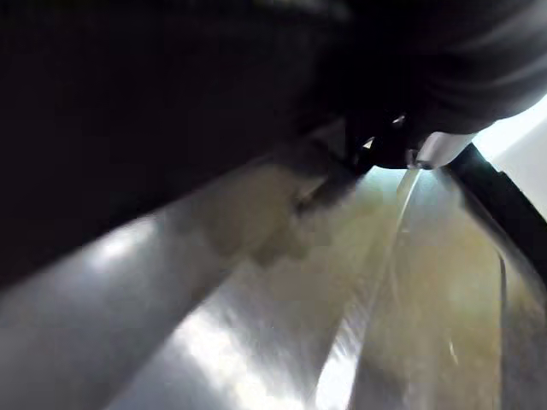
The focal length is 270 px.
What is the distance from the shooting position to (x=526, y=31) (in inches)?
5.83

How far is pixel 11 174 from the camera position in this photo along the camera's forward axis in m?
0.097

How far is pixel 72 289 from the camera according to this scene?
0.393 ft

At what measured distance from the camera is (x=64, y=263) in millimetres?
122

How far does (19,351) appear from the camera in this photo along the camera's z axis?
0.101 metres

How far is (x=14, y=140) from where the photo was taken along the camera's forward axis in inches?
3.76
